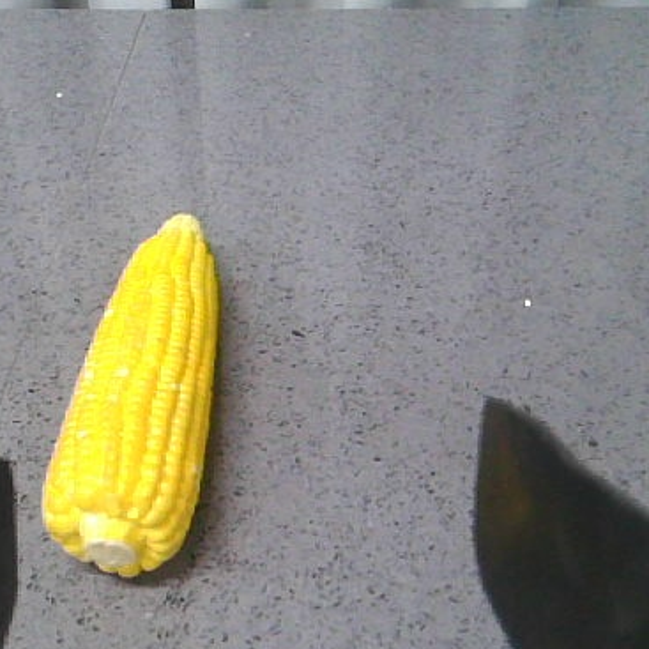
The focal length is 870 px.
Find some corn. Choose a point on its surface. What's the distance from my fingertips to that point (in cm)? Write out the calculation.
Where the fingertips would meet: pixel (255, 499), depth ~ 11.7 cm
Corn: pixel (126, 465), depth ~ 27.6 cm
Ahead = object depth - fingertip depth = 27.6 - 11.7 = 15.9 cm
Right of the fingertips ~ -3.7 cm
Down from the fingertips ~ 3.3 cm
Total distance = sqrt(ahead**2 + right**2 + down**2) = sqrt(15.9**2 + (-3.7)**2 + 3.3**2) = 16.7 cm
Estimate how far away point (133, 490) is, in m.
0.273
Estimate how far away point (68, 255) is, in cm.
43.6
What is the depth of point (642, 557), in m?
0.080
